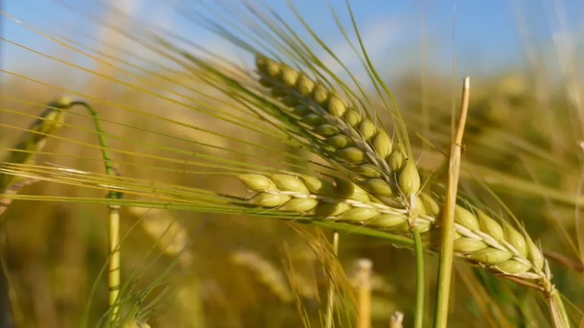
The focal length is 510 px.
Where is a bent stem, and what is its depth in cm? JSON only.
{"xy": [112, 220], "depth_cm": 15.3}
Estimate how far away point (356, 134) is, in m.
0.136
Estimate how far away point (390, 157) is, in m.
0.128
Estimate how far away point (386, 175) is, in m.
0.126
